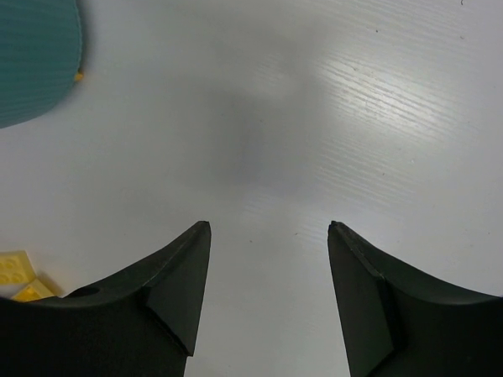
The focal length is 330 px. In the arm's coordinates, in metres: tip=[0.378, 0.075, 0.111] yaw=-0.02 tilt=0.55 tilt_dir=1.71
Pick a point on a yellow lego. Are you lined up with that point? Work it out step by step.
Yellow lego: pixel (15, 267)
Going straight down, the gripper lands at: (284, 158)
Gap right in the image ≈ -0.261 m
Gap up in the image ≈ -0.113 m
Image right, in the arm's axes = (cos(yaw), sin(yaw)) = (cos(-0.02), sin(-0.02)) = (1.000, -0.020)
Image up, in the arm's axes = (-sin(yaw), cos(yaw)) = (0.020, 1.000)
Move = gap right × image right + gap up × image up = -0.261 × (1.000, -0.020) + (-0.113) × (0.020, 1.000) = (-0.263, -0.108) m
Goal = tip + move = (0.378, 0.075) + (-0.263, -0.108) = (0.115, -0.033) m
Distance to move = √((-0.263)² + (-0.108)²) = 0.284 m
Lined up (within 0.02 m)? 0.284 ≥ 0.02, so no
